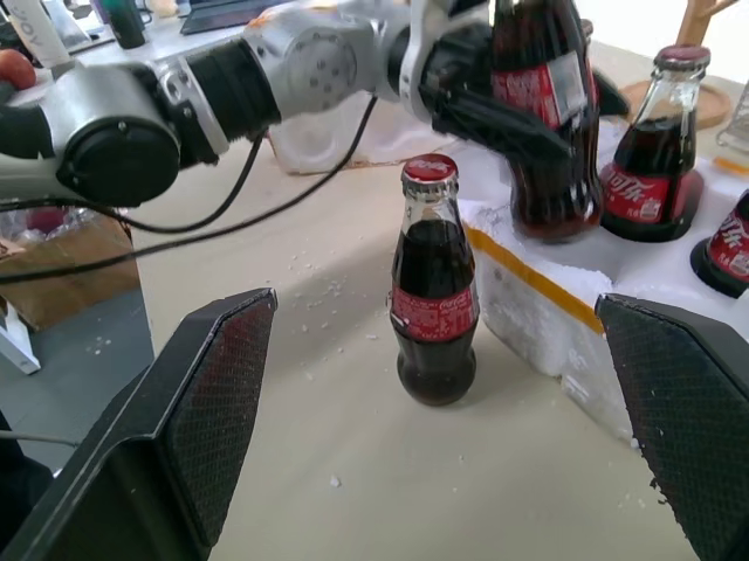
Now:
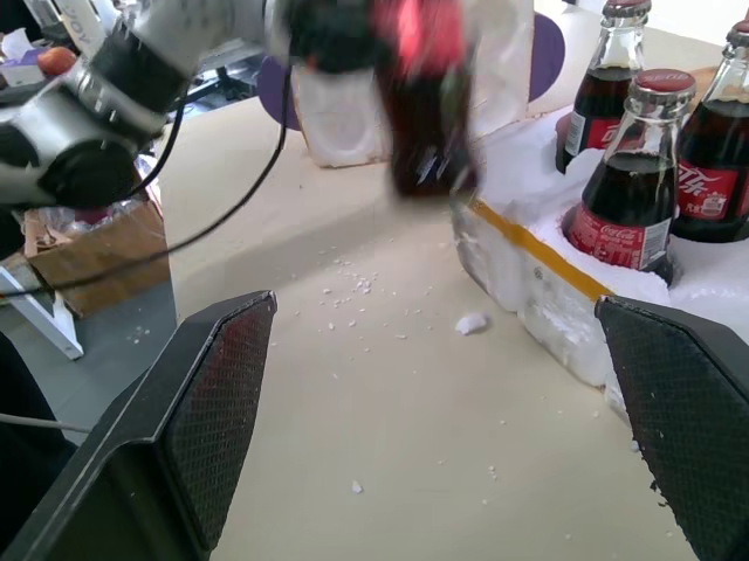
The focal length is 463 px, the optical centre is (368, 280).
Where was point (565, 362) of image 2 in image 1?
[525, 356]
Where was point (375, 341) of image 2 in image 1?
[347, 343]
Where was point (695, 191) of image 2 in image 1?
[634, 197]
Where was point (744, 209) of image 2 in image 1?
[677, 213]
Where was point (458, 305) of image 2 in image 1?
hidden
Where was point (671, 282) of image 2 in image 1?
[615, 279]
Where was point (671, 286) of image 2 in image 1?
[615, 283]
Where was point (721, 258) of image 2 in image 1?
[658, 256]
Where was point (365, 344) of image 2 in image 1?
[338, 345]
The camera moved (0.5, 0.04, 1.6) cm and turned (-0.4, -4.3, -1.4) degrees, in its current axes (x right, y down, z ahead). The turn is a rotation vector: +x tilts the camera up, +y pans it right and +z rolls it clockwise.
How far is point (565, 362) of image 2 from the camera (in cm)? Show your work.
In image 1: (525, 356)
Lens distortion: small
With the camera's turn undone = (525, 356) rotated by (0.4, 4.3, 1.4) degrees = (563, 359)
Parallax in y = 359 - 362 = -3 px, too small to triangulate
Depth by eye ≈ 30.5 cm
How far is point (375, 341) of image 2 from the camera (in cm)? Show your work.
In image 1: (347, 343)
Lens distortion: small
With the camera's turn undone = (347, 343) rotated by (0.4, 4.3, 1.4) degrees = (380, 340)
Parallax in x = 380 - 375 = 5 px, too small to triangulate
Depth by eye ≈ 36.4 cm
